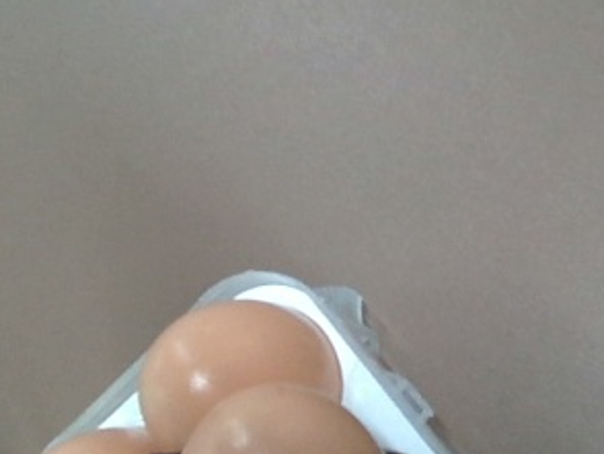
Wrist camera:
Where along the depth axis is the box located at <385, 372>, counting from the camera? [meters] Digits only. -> 0.185
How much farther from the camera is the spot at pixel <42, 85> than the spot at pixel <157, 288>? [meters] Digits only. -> 0.056
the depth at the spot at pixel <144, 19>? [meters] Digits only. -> 0.301
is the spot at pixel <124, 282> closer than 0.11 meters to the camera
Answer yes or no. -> no
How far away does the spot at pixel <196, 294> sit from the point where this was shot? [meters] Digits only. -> 0.250
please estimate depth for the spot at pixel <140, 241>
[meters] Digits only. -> 0.266
